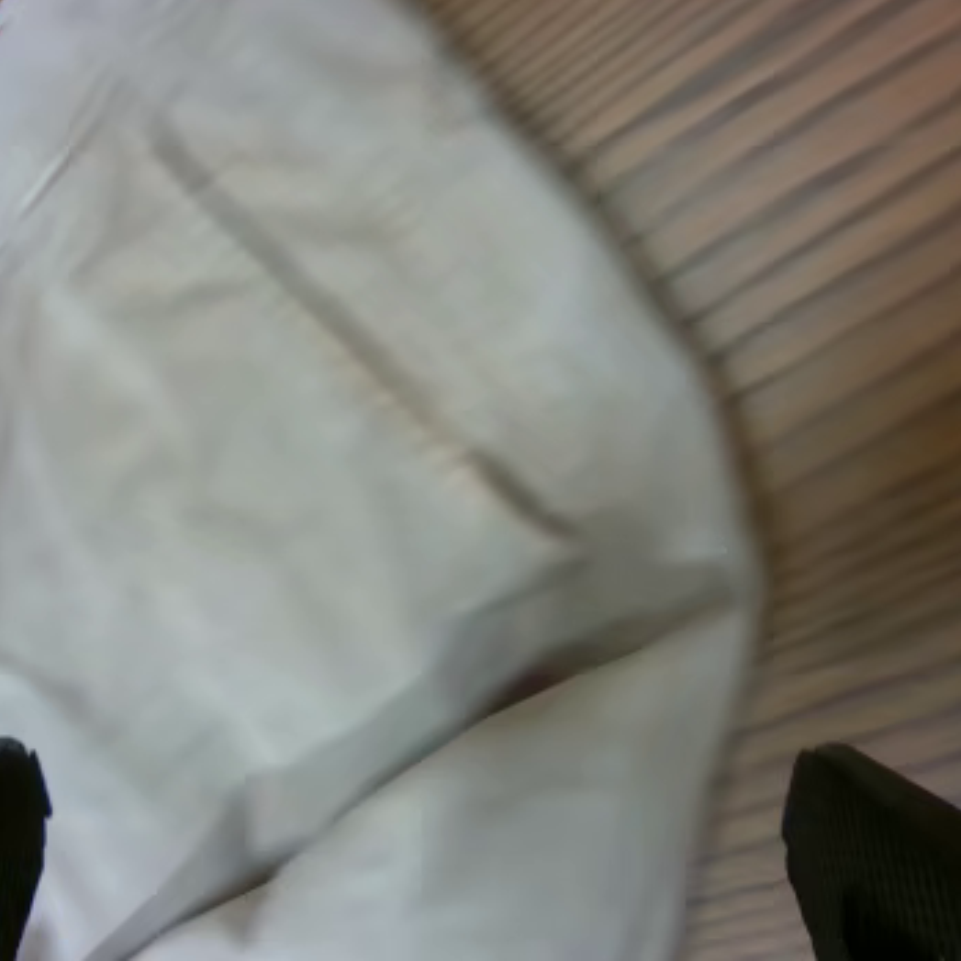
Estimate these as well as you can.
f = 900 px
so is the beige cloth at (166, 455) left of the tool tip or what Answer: Yes.
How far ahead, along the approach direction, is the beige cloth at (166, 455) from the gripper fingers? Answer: 15.3 centimetres or so.
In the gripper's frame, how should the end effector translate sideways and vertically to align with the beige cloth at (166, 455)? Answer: Move 6.9 centimetres left and 3.0 centimetres down.
